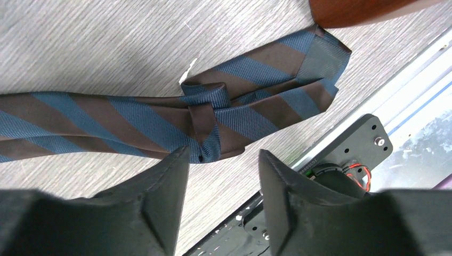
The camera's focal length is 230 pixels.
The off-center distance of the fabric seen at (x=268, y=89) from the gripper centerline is 4.1 cm right.
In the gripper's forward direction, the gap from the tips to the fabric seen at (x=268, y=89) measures 8.2 cm.
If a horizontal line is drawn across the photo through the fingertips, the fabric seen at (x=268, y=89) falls above it.
